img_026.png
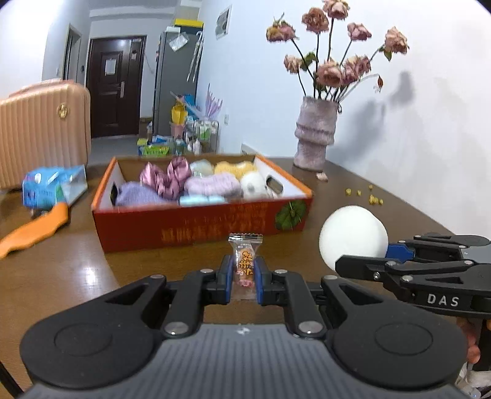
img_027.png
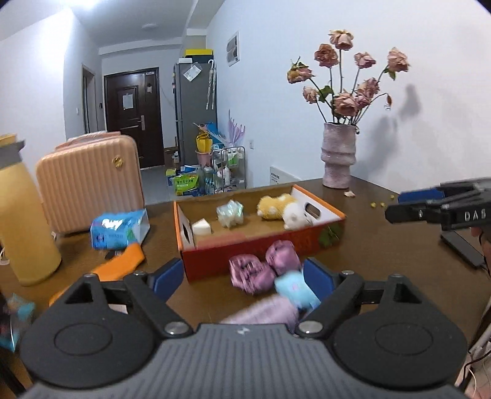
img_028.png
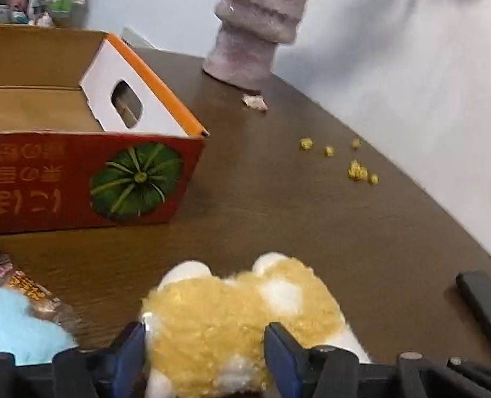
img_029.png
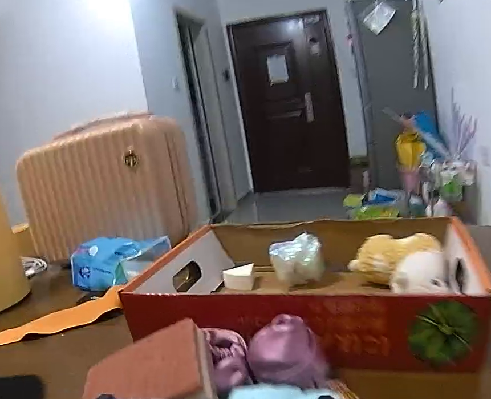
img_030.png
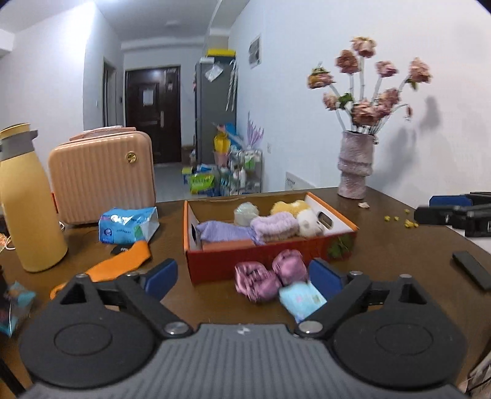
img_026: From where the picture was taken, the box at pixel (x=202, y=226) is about 30.0 cm away.
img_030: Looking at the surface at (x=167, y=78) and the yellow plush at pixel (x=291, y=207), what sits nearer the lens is the yellow plush at pixel (x=291, y=207).
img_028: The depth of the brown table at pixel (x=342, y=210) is 40.0 cm.
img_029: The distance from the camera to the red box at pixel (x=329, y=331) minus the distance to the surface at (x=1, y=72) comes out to -276.9 cm.
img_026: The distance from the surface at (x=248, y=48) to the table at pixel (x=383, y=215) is 156.0 cm.
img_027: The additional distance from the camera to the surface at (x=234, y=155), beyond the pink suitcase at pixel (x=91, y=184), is 160.3 cm.
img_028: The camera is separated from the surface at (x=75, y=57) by 36.1 cm.
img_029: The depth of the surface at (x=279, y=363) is 28.2 cm.
